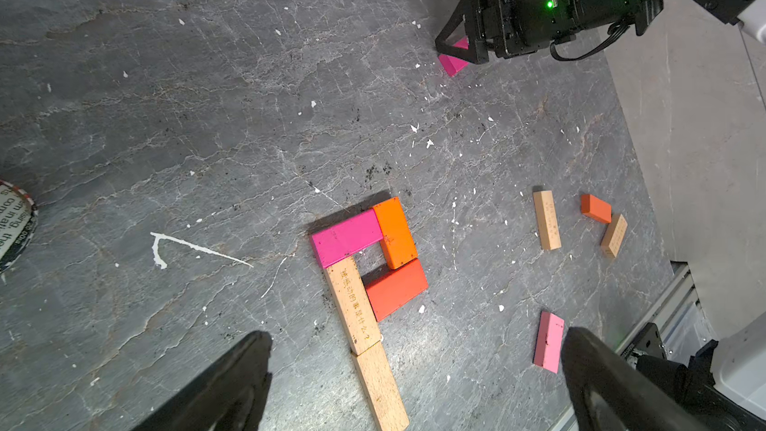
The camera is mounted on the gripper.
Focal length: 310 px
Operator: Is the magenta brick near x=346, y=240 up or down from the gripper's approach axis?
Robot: down
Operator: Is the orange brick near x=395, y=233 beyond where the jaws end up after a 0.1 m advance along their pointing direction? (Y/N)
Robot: Y
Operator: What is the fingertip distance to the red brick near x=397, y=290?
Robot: approx. 0.198 m
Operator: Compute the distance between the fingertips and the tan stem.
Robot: approx. 0.185 m
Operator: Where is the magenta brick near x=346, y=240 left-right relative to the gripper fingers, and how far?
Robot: left 0.063 m
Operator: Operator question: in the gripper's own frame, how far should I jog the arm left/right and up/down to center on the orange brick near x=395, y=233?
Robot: left 0.022 m, down 0.089 m
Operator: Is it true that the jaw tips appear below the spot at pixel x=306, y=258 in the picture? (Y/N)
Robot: Y
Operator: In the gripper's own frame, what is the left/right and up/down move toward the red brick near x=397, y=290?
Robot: left 0.019 m, down 0.128 m
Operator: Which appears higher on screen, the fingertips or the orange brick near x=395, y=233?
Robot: the orange brick near x=395, y=233
